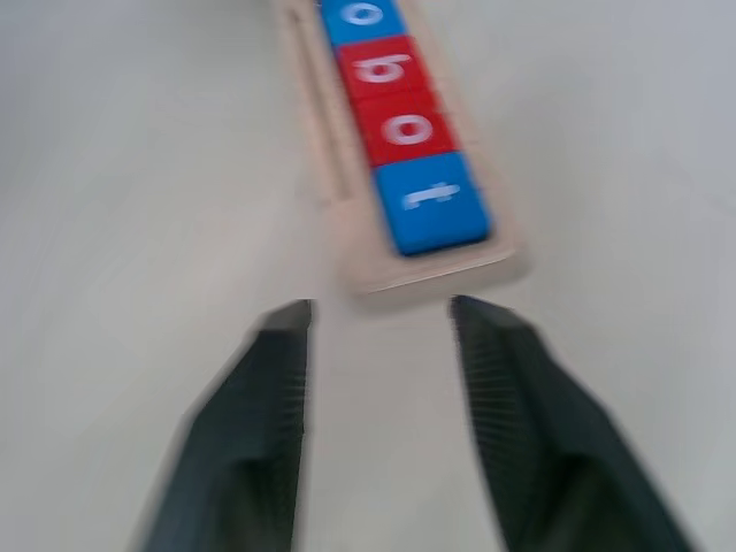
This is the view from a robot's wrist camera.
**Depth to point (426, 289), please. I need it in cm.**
13.8 centimetres

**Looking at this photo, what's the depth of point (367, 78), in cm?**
15.6 centimetres

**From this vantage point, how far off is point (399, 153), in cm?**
14.2 centimetres

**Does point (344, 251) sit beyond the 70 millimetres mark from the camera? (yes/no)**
yes

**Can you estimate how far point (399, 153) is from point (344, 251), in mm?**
35 millimetres

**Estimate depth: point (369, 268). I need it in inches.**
5.3 inches

